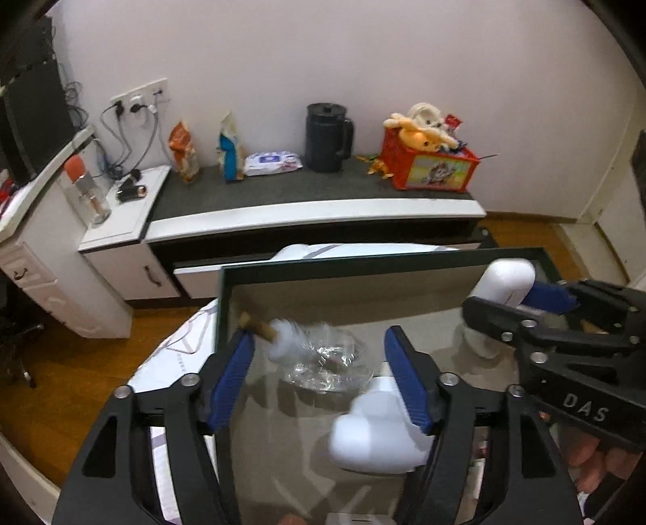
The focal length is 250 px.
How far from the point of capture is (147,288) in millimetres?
791

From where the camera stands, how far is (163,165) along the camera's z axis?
2.574ft

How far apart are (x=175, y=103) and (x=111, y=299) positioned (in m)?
0.776

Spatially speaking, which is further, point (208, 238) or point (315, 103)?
point (315, 103)

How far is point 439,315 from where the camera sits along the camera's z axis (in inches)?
7.09

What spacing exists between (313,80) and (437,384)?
2.893 ft

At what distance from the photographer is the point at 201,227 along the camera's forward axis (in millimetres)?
651

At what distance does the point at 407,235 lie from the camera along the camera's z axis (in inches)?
31.40

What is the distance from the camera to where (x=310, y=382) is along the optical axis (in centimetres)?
10.8

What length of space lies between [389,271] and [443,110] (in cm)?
100.1

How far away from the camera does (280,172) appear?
2.655 feet

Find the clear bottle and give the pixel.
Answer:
[318, 355]

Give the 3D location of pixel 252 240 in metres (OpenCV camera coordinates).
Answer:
(-0.189, -0.075, 0.714)

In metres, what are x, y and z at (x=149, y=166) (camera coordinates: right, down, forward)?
(-0.664, -0.396, 0.770)

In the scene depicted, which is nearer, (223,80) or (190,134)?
(223,80)

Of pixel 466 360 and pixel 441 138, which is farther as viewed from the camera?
pixel 441 138

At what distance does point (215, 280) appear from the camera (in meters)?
0.803

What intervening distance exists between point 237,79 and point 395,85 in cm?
55.0
